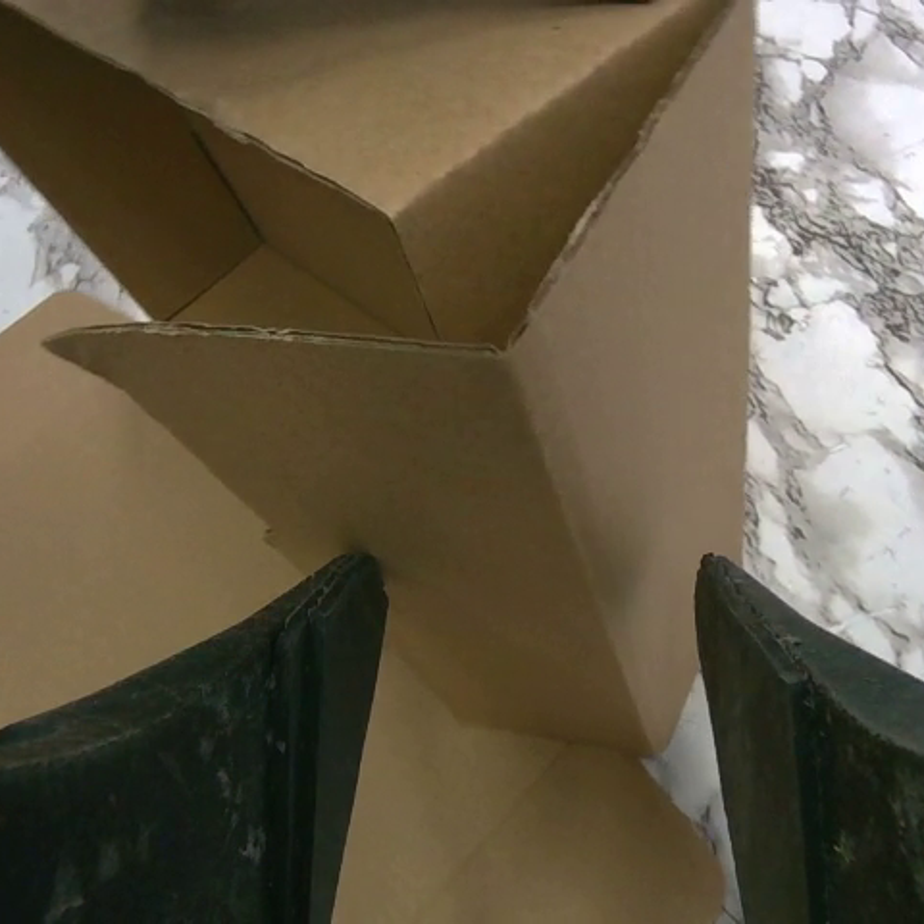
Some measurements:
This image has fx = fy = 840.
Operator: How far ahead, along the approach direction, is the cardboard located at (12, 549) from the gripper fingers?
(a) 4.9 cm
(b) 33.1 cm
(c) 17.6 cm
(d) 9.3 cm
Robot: d
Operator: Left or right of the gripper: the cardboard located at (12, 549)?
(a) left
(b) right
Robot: a
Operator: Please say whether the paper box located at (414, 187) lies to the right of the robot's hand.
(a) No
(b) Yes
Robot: a
